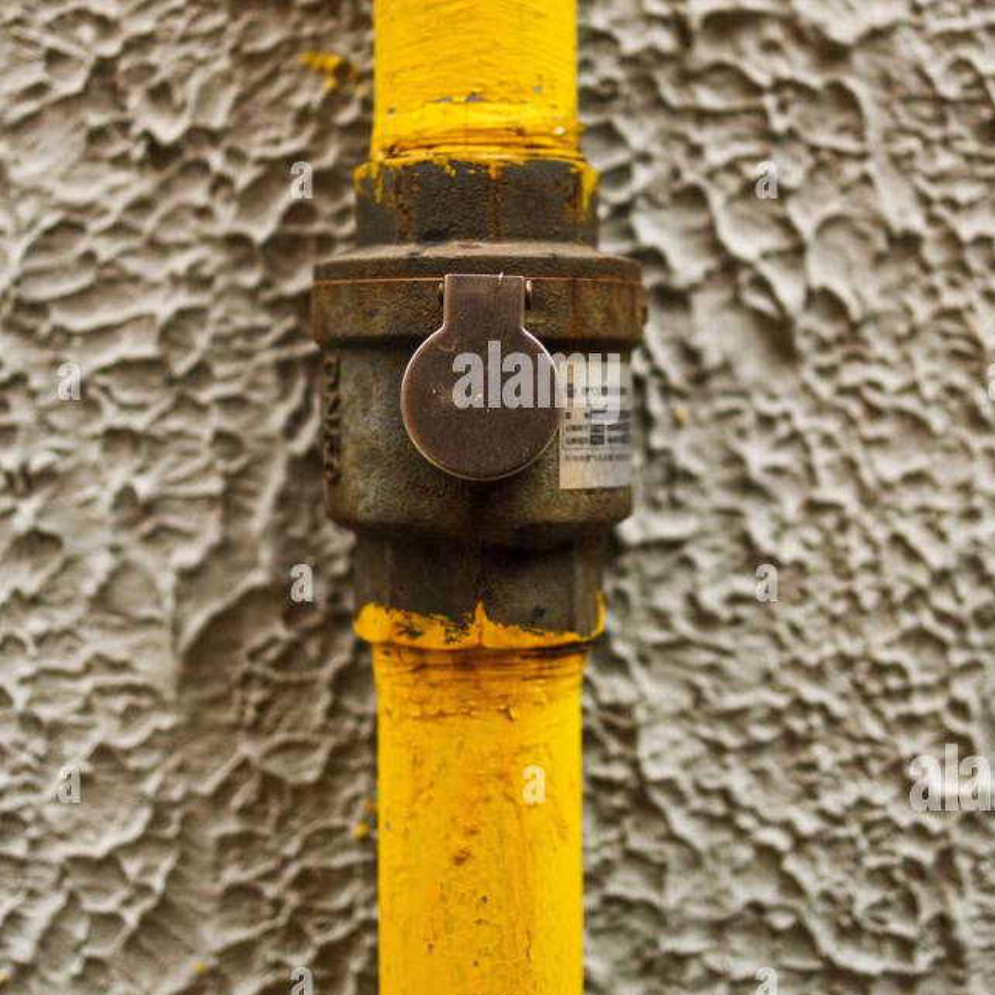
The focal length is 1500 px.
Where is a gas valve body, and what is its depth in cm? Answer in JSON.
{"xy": [478, 389], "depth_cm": 23.6}
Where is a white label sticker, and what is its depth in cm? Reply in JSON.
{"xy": [595, 423], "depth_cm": 25.1}
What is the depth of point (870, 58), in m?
0.29
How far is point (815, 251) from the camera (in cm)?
29.6
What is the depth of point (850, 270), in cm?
29.6
